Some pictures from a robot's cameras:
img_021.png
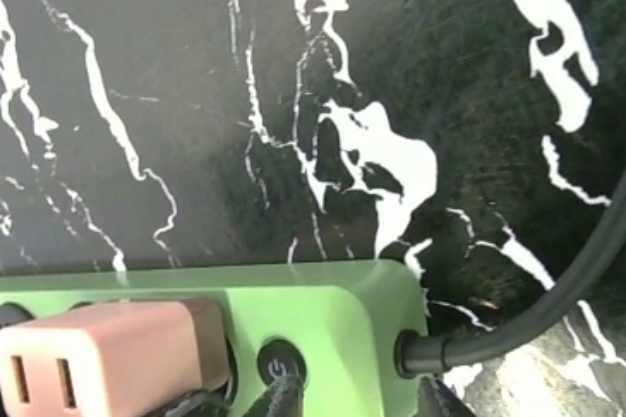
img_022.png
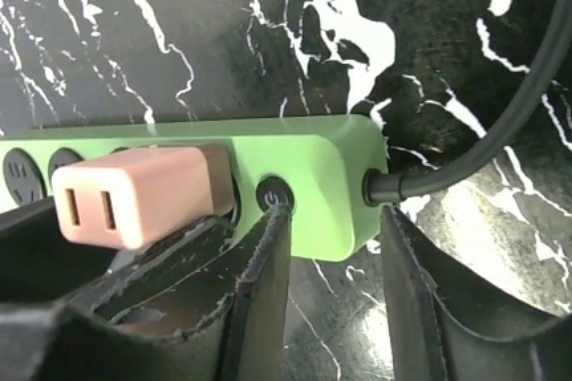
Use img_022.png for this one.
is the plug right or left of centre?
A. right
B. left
B
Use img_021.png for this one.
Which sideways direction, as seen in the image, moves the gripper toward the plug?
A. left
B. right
A
